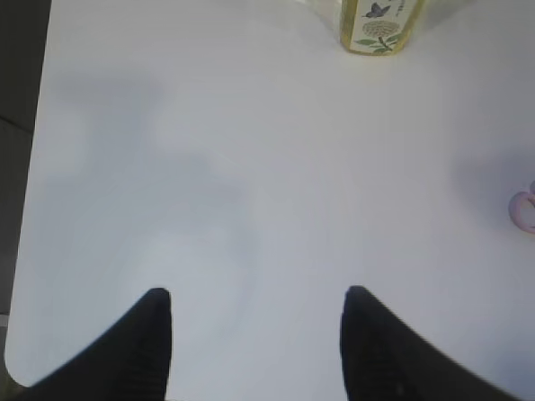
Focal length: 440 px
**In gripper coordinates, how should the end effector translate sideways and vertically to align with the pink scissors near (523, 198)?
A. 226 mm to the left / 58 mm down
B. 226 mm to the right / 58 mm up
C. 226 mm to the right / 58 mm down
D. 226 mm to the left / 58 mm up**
C. 226 mm to the right / 58 mm down

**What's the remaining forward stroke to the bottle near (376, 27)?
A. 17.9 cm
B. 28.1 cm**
B. 28.1 cm

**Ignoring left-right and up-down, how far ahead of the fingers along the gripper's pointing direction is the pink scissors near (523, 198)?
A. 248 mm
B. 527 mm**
A. 248 mm

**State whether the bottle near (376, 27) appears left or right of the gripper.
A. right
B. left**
A. right

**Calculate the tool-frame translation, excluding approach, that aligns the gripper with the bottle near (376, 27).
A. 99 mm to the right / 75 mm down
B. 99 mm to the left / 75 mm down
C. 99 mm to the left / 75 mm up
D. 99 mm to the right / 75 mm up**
D. 99 mm to the right / 75 mm up

